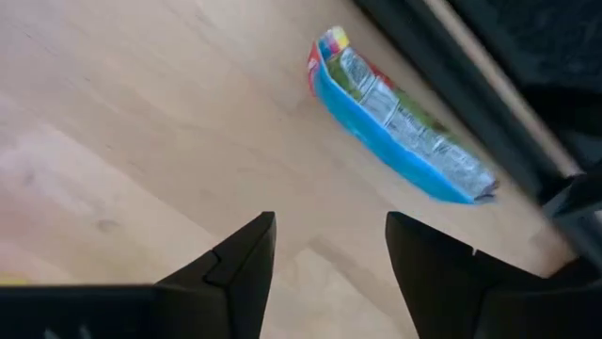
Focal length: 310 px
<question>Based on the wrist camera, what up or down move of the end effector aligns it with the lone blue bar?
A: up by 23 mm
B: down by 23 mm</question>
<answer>A</answer>
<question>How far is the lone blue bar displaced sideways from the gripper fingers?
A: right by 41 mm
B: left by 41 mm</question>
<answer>A</answer>
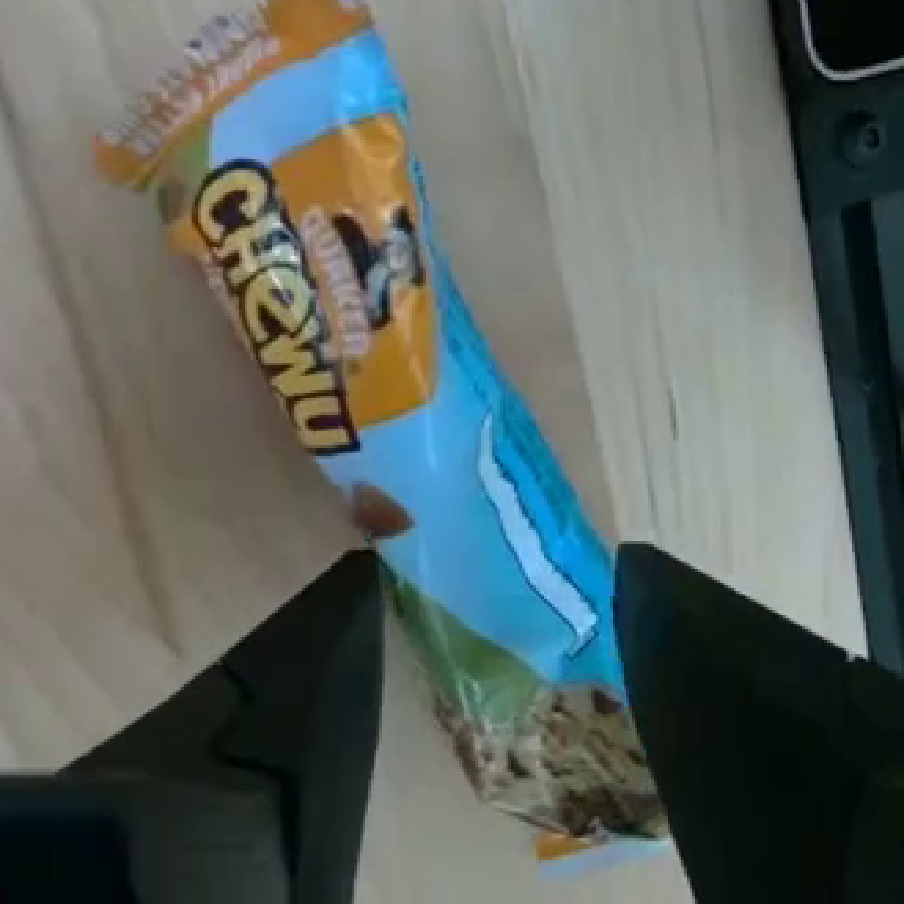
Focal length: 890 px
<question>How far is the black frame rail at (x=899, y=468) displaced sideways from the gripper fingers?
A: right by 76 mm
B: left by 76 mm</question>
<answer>A</answer>
